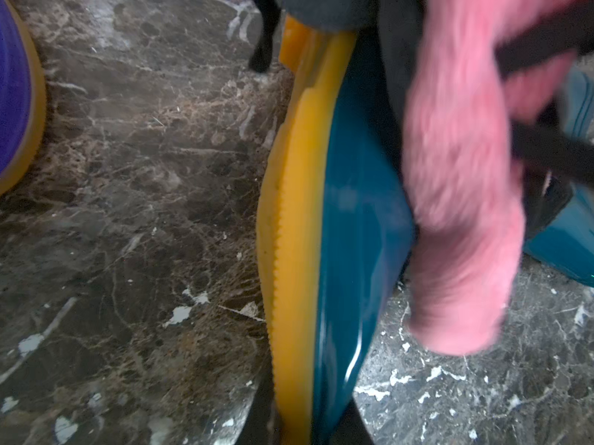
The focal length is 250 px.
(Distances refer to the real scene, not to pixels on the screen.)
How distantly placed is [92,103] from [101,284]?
0.311 feet

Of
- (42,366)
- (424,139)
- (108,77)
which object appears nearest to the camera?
(424,139)

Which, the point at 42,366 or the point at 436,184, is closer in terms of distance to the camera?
the point at 436,184

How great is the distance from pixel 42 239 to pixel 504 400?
29.2cm

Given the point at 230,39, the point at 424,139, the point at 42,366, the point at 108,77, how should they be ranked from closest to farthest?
1. the point at 424,139
2. the point at 42,366
3. the point at 108,77
4. the point at 230,39

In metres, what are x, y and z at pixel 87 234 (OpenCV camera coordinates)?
(-0.107, 0.006, 0.129)

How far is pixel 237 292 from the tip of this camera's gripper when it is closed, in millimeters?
59

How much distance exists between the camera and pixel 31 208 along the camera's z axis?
0.413 feet

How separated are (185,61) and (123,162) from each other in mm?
72

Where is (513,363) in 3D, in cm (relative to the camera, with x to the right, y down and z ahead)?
(15.5, 9.5, 17.6)

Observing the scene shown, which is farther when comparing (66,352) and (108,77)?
(108,77)

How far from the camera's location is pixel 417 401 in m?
0.15

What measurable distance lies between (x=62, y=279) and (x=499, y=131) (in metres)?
0.18

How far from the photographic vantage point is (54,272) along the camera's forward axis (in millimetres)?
123

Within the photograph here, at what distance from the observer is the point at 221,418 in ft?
0.42

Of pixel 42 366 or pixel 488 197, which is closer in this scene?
pixel 488 197

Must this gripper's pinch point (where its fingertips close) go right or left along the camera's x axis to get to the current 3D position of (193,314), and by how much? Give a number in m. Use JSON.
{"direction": "left", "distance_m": 0.057}

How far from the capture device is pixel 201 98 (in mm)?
156

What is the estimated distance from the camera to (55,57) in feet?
0.46

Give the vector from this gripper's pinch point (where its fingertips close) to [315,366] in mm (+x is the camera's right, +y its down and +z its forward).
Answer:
(3, -19, -37)

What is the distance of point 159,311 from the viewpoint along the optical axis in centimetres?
13.1

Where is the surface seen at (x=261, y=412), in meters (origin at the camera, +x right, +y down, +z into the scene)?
(-0.009, 0.046, 0.065)

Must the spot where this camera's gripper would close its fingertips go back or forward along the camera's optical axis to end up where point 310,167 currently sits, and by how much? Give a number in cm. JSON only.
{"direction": "back", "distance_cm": 3.4}

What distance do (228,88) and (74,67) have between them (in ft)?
0.27

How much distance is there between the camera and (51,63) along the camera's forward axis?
0.14 m

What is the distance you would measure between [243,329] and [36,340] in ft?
0.31

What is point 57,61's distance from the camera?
0.14 m
